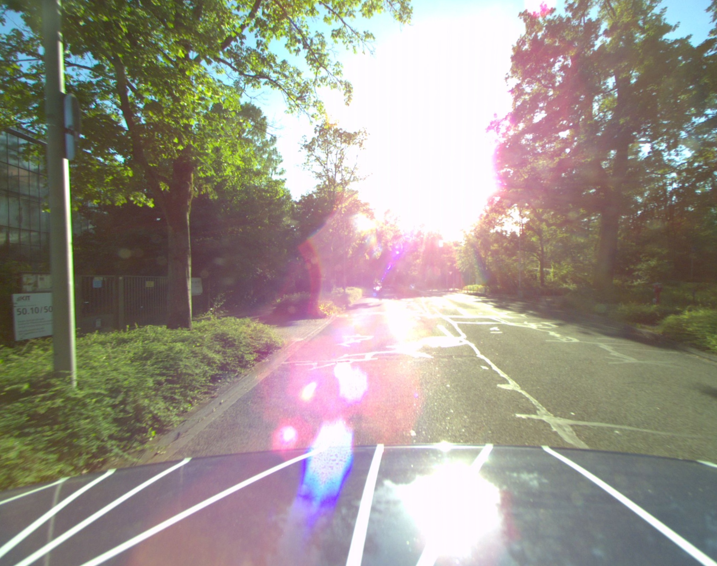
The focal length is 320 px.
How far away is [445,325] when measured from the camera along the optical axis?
1328cm

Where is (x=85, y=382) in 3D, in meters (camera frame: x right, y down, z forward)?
(-2.95, 1.08, 3.72)

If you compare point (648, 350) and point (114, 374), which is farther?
point (648, 350)

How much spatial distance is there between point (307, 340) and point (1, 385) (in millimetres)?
6883

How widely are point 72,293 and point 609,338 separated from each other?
15.5 m

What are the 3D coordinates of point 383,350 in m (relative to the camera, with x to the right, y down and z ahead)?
(0.71, 1.87, 8.86)

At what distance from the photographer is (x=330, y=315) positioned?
15.6 meters

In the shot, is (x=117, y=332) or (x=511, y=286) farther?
(x=511, y=286)

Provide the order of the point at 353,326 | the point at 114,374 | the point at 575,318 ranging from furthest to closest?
the point at 575,318
the point at 353,326
the point at 114,374

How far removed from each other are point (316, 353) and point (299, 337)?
8.40 ft

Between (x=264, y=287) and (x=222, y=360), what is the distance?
55.7 feet

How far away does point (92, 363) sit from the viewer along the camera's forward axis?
4235mm

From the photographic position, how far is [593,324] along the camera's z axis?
1317 cm

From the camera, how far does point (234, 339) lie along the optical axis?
6.53 metres

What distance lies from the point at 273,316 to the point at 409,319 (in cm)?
656

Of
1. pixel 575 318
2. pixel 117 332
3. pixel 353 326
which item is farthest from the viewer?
pixel 575 318

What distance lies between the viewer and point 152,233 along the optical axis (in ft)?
45.4

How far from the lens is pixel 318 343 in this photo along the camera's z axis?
9.40 meters

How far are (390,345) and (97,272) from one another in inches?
528

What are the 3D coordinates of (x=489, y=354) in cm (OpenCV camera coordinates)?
(332, 180, 788)

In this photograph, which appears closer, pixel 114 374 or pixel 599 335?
pixel 114 374

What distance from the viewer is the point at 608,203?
56.6ft

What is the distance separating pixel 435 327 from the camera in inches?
496
